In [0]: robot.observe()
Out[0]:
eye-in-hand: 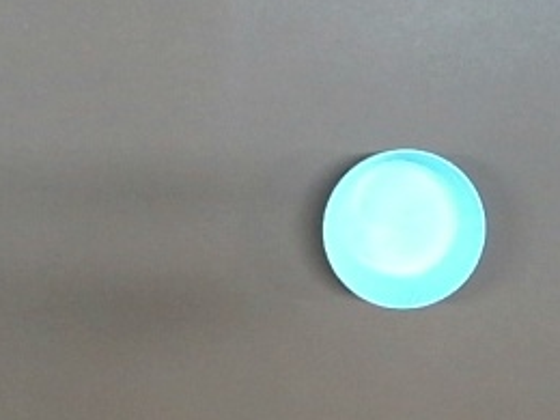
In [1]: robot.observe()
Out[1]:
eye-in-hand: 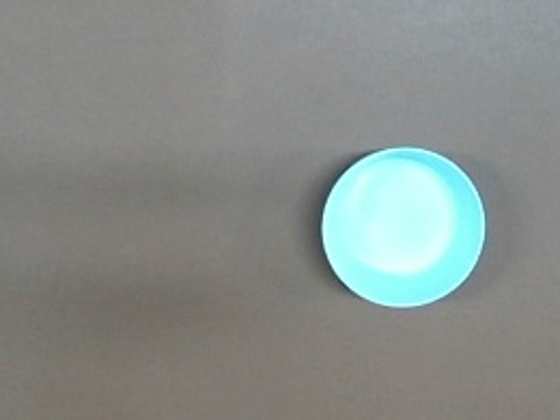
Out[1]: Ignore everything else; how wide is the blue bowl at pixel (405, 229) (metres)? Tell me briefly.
It's about 0.125 meters across.

